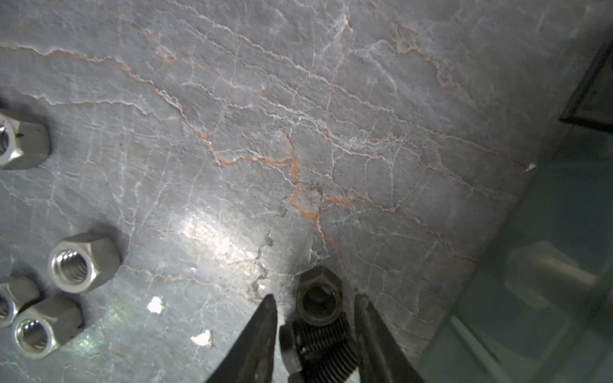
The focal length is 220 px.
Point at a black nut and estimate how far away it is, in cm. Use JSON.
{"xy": [320, 285], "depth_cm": 9.8}
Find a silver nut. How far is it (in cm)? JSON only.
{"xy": [84, 259], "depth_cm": 10.6}
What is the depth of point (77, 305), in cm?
11.4
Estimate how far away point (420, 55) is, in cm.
9.5
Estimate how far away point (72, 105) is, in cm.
10.6
